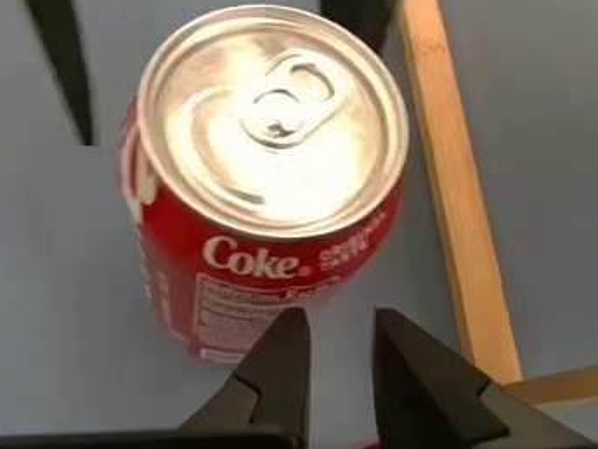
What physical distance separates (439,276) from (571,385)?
0.066 metres

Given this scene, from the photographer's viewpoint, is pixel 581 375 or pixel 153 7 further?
pixel 153 7

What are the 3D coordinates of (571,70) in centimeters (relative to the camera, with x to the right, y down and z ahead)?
(14.2, -8.0, 29.1)

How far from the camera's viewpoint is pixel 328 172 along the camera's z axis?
0.090 m

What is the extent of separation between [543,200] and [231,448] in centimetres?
24.5

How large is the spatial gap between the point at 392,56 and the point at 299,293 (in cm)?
21.3

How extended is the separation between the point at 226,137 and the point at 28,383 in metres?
0.121

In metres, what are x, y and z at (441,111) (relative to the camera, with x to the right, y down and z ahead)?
(0.066, -0.052, 0.261)

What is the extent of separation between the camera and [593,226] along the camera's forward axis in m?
0.251

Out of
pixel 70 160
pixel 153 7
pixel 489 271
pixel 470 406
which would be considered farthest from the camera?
pixel 153 7

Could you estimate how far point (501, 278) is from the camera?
0.230 metres

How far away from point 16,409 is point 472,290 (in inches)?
6.60

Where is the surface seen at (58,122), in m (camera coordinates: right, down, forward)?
(-0.093, -0.039, 0.216)

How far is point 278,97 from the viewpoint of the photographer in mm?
93

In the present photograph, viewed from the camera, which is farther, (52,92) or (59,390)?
(52,92)

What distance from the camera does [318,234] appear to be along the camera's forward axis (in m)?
0.087

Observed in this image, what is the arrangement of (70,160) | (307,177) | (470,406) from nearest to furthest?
(470,406)
(307,177)
(70,160)

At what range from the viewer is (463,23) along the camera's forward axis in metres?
0.293

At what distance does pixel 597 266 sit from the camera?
24.5 cm

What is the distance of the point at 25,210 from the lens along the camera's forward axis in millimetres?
194

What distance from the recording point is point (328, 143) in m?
0.092

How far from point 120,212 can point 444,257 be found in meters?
0.130
